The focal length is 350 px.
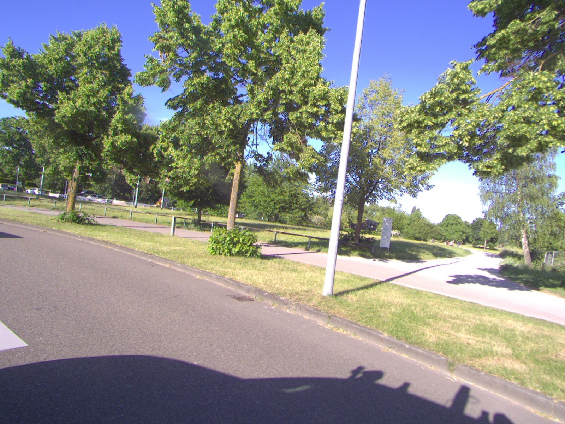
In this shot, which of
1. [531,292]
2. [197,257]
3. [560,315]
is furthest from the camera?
[531,292]

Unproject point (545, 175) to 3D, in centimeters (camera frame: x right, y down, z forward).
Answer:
(2323, -307, 2996)

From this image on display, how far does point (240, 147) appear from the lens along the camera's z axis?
1011 cm

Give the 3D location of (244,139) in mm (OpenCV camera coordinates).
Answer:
(-1289, -2343, 11904)

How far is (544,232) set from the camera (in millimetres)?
28859

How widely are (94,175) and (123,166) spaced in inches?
528

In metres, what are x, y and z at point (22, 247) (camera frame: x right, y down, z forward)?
(-6.63, 0.87, 9.14)

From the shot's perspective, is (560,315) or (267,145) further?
(267,145)

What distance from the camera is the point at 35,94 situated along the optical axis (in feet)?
50.0

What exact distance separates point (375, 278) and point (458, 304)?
9.20ft

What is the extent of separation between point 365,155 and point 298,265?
6.29 metres

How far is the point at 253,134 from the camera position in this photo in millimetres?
10442

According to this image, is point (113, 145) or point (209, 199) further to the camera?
point (209, 199)

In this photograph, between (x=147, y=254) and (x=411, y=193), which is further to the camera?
(x=411, y=193)

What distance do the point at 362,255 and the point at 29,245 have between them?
12901mm

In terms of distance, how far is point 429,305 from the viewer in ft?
25.3

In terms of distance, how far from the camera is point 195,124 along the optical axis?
11.0 m

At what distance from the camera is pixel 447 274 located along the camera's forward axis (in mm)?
13449

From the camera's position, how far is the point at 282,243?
1866 centimetres

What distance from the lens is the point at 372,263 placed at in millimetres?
14688

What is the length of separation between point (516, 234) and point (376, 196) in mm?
19256

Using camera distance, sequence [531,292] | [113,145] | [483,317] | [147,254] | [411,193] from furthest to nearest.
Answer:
1. [411,193]
2. [113,145]
3. [531,292]
4. [147,254]
5. [483,317]

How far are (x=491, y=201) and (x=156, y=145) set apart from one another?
29.1m
